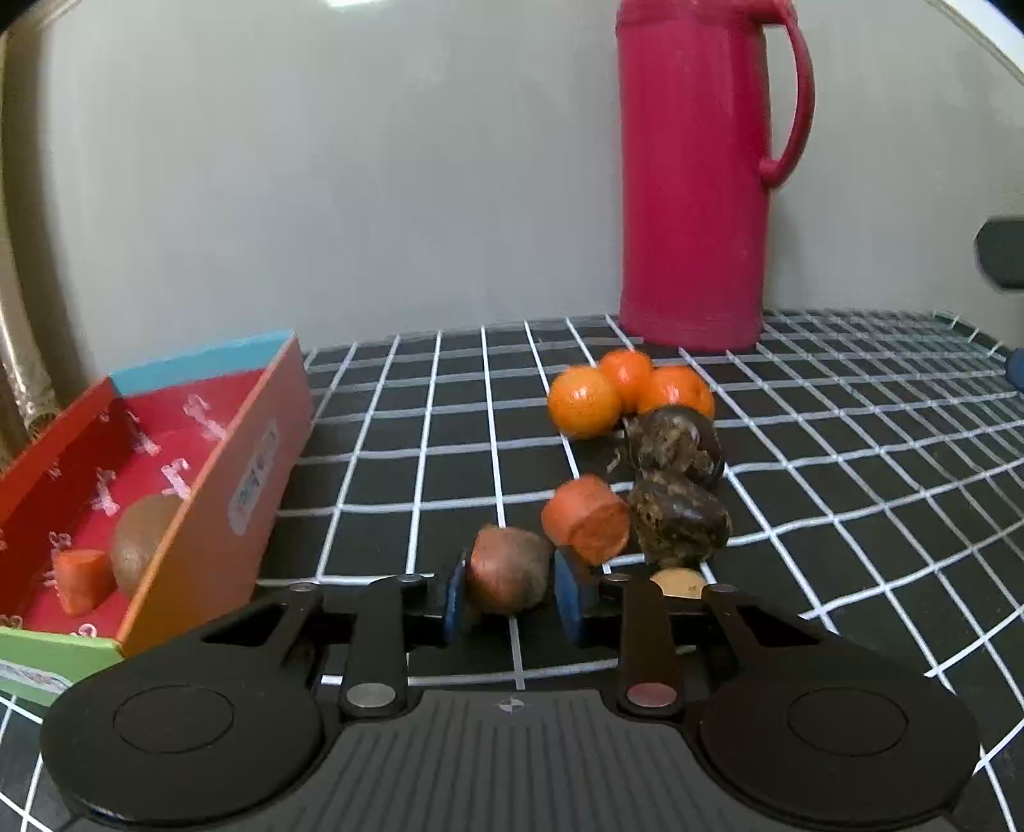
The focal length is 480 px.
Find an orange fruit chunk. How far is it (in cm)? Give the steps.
Location: (584, 406)
Edge pixels: (557, 377), (609, 430)
Size in pixels = √((609 - 557)² + (430 - 377)²) = 74 px
Physical size ≈ 3.9 cm
Depth = focal length · physical size / size in pixels = 480 · 3.9 / 74 = 25.3 cm
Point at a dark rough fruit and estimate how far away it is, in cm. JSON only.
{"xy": [680, 521], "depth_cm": 15.9}
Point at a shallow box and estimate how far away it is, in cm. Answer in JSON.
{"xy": [211, 425], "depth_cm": 29.4}
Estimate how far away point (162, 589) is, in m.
0.108
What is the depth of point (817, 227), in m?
0.425
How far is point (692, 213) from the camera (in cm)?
31.1
